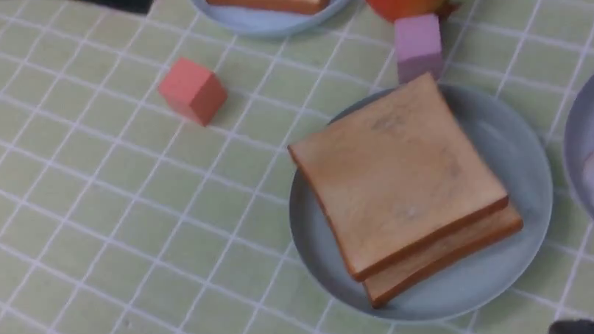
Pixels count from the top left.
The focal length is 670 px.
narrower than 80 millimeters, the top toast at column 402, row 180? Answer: no
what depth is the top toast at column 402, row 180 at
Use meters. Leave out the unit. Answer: 0.454
